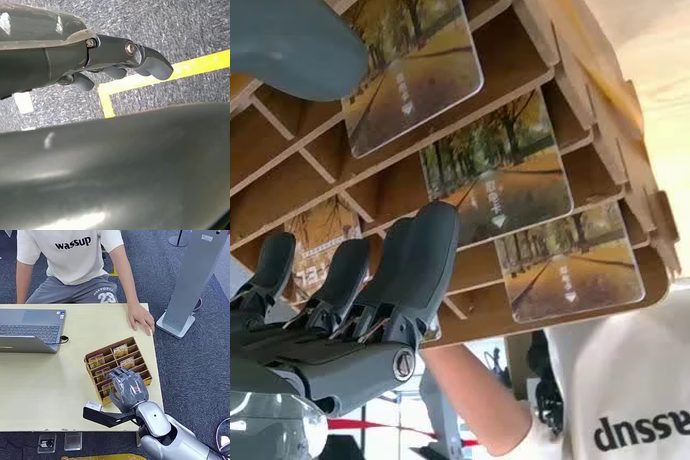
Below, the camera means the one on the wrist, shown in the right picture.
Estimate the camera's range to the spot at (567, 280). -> 17.2 centimetres.
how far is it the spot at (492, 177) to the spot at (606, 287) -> 5.3 centimetres.
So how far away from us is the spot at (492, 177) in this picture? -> 15.3 centimetres.
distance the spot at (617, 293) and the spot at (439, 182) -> 6.8 centimetres.
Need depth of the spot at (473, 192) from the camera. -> 15.6 centimetres.
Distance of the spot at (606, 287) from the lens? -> 16.6 centimetres.
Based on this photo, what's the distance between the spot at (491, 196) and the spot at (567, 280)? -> 4.3 centimetres.
